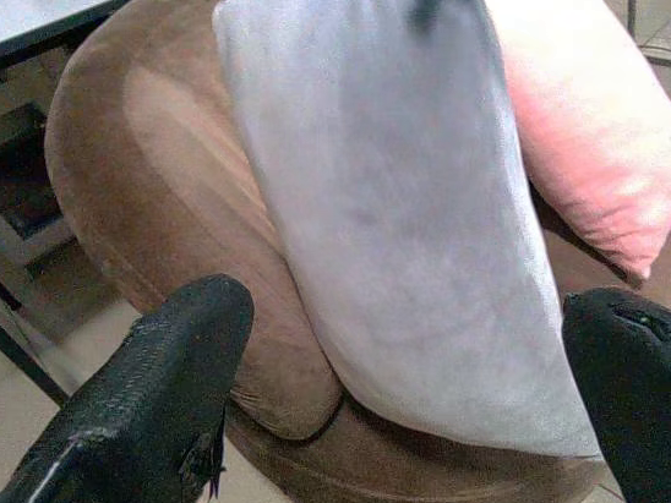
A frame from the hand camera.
Work out which of the point at column 607, row 309 and the point at column 441, row 419 is closer to the camera. the point at column 607, row 309
Tell me the distance between the camera and the point at column 529, row 289. Give it in inches. 13.3 inches
Which one's nearer, the point at column 567, row 311 or the point at column 461, row 56? the point at column 567, row 311
If I'm looking through this camera, how far away is the point at column 490, row 273? Give it in inches. 12.9 inches
How far is the point at column 607, row 309 located from the point at column 441, row 419? Give it in inches. 12.8 inches
